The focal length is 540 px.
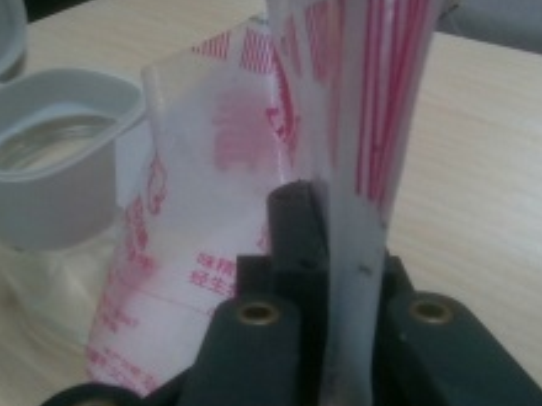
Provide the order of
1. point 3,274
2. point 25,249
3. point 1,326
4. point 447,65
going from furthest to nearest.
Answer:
point 447,65, point 3,274, point 1,326, point 25,249

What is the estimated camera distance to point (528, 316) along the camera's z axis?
0.817 ft

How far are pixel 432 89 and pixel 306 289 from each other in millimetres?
362

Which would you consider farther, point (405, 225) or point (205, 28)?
point (205, 28)

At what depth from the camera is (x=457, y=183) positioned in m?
0.323

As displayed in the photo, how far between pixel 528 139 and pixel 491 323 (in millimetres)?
159

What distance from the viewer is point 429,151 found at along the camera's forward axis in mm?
349

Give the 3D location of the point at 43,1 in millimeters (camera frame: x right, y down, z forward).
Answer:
(-451, -400, 1034)

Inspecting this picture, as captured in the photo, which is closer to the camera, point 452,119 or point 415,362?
point 415,362

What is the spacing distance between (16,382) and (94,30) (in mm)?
401

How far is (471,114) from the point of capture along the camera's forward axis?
37.9 cm

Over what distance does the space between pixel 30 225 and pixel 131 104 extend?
0.210ft

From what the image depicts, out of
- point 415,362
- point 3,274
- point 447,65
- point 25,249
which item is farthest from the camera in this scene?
point 447,65

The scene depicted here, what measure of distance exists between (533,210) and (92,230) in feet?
0.778

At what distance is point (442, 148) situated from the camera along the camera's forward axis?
35.1cm

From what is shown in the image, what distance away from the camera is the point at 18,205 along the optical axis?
18.4cm

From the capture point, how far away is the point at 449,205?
1.017 ft

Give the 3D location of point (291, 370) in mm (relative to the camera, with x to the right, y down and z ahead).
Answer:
(2, 19, 61)

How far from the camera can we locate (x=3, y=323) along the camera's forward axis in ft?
0.866

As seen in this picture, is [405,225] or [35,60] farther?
[35,60]

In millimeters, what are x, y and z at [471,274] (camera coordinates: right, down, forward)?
(100, 36, 271)

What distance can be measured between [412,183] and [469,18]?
1.998 meters

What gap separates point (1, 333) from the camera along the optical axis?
0.852 ft
